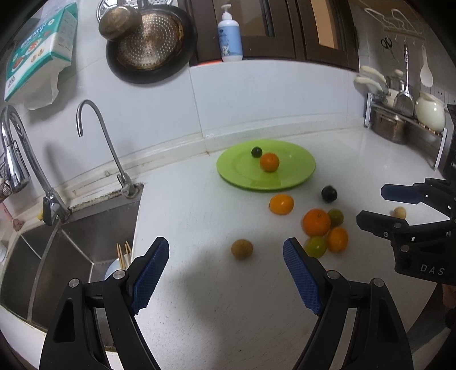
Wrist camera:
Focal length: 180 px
[request] If a function returns true when its first argument is farther from the camera, does `check(the small dark fruit at [256, 152], the brownish fruit at [241, 248])` return true?
A. yes
B. no
[reply] A
[request] With fake shallow focus locked on the nearest part of the scene, which of the small dark fruit at [256, 152] or the brownish fruit at [241, 248] would look crisper?
A. the small dark fruit
B. the brownish fruit
[reply] B
